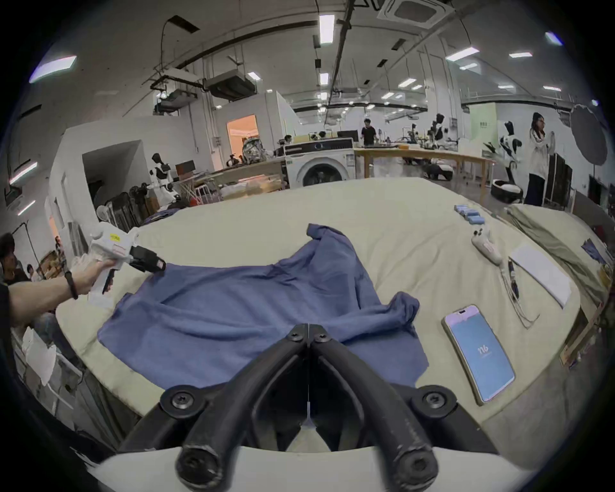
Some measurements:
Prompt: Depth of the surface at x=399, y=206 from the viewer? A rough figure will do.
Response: Depth: 61 centimetres.

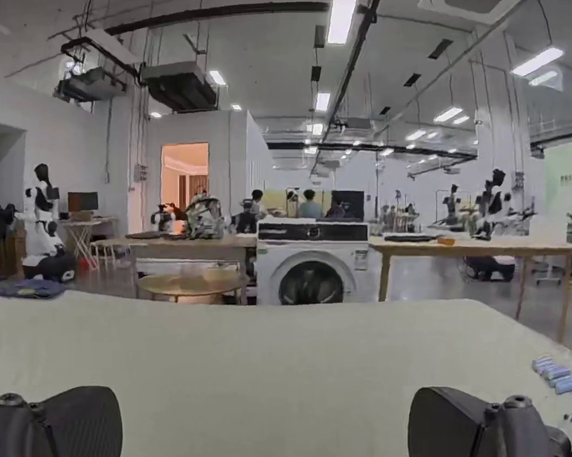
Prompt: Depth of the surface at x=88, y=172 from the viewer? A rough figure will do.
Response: Depth: 542 centimetres.

